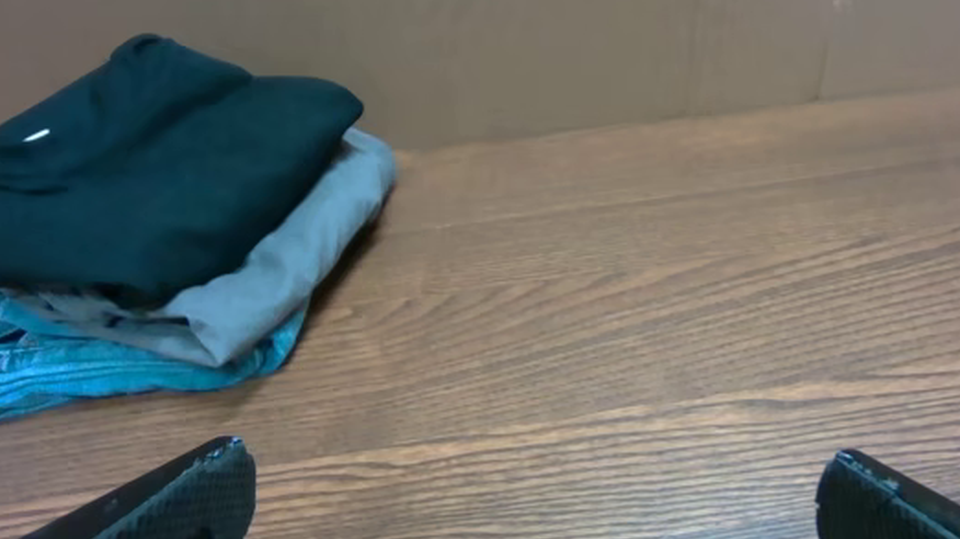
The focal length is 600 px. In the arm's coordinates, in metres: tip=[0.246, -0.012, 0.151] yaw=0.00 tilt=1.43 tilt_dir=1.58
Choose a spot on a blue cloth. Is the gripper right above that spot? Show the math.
Blue cloth: at (26, 366)
Going straight down, the gripper lands: below the image
Error right in the image ≈ -0.299 m
Error up in the image ≈ 0.181 m
Image right, in the arm's axes = (cos(yaw), sin(yaw)) = (cos(0.00), sin(0.00)) = (1.000, 0.000)
Image up, in the arm's axes = (-sin(yaw), cos(yaw)) = (0.000, 1.000)
Move = error right · image right + error up · image up = -0.299 · (1.000, 0.000) + 0.181 · (0.000, 1.000) = (-0.299, 0.181) m
New position = tip + move = (0.246, -0.012) + (-0.299, 0.181) = (-0.053, 0.169) m
Length of the move = √((-0.299)² + 0.181²) = 0.350 m
Lined up (within 0.02 m)? 0.350 ≥ 0.02, so no
